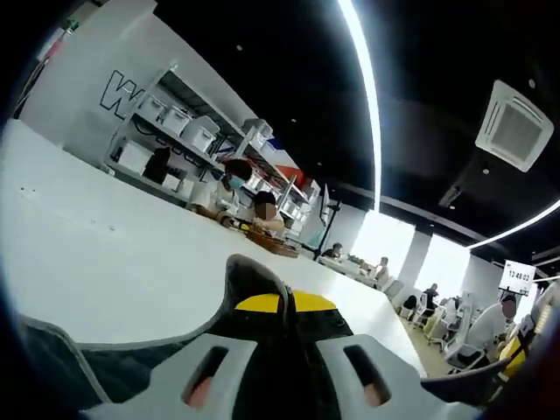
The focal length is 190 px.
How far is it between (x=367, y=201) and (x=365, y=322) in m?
5.458

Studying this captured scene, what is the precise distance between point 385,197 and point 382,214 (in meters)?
1.035

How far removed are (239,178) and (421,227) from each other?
5.725 metres

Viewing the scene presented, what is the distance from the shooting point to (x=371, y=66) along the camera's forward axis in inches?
46.02

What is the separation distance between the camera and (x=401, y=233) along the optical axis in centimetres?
484.5

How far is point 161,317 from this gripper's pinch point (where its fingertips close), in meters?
0.147

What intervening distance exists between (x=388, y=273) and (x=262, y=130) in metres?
4.090

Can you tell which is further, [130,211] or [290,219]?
[290,219]

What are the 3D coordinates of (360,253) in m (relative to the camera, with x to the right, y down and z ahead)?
(2.317, 1.313, 5.105)

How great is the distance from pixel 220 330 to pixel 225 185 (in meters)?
1.588

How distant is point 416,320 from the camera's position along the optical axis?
324.4cm

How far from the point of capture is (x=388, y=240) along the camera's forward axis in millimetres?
4926

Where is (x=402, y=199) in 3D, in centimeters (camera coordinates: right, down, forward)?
(309.5, -27.3, 407.9)

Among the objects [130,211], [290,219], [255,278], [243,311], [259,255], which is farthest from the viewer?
[290,219]

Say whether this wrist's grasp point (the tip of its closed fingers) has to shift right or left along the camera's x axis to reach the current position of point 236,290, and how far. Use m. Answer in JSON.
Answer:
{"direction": "left", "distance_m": 0.032}

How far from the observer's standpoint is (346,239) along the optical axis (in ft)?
17.597

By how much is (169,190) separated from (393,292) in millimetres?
3943

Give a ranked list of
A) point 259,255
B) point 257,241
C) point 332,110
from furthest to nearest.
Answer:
point 332,110 → point 257,241 → point 259,255

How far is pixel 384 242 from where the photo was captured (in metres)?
4.955

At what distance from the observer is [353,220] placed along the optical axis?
17.944ft

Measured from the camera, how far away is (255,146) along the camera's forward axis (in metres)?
2.648

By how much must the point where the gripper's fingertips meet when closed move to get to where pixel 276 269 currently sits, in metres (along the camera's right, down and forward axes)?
(-0.023, 0.176, 0.555)

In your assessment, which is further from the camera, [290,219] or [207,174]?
[290,219]

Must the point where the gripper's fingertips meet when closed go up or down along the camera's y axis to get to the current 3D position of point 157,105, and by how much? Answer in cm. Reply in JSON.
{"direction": "up", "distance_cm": 118.6}

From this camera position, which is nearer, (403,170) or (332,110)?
(332,110)

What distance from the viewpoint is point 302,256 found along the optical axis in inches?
62.67

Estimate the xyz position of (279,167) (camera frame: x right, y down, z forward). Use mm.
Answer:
(-78, -978, 4233)
